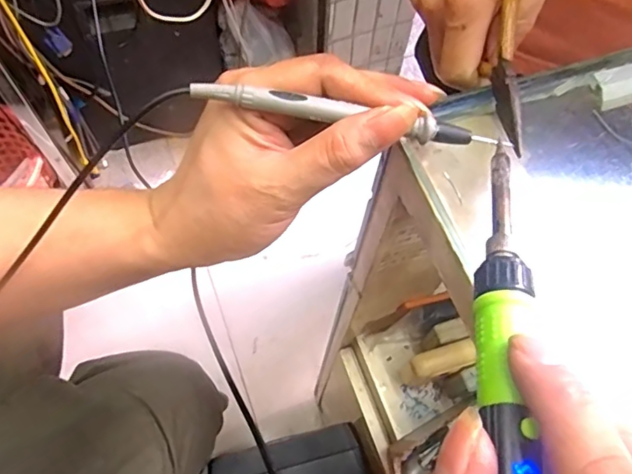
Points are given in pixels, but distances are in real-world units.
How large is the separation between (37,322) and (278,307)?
24.35 inches

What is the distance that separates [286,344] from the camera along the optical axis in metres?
1.13

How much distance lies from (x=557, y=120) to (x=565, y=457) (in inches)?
7.63

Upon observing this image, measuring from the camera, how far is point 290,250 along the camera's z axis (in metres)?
1.24

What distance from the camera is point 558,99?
0.956 ft

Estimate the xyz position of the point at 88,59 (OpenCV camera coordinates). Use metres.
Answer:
(-0.449, -0.349, 1.054)

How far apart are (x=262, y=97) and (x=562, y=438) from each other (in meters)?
0.17

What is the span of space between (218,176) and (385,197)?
118 millimetres

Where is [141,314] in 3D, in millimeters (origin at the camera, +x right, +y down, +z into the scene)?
(-380, 167, 1157)

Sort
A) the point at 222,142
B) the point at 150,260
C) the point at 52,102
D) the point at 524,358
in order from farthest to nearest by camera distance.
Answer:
the point at 52,102, the point at 150,260, the point at 222,142, the point at 524,358

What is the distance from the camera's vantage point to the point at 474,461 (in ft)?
0.49

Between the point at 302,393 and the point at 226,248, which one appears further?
the point at 302,393

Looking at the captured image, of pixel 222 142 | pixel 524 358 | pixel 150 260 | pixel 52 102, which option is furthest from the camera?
pixel 52 102

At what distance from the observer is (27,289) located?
0.28m

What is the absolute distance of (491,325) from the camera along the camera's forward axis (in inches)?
7.21

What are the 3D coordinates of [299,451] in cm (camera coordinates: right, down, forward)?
(-2.0, 25.8, 64.2)

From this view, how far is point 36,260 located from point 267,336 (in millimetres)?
888

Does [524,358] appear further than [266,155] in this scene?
No

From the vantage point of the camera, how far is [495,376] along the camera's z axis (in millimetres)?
173

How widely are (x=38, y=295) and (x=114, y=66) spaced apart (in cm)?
92.3

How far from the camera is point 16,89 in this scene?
1.05 m

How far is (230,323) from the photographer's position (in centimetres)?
115.1

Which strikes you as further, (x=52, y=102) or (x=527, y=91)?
(x=52, y=102)
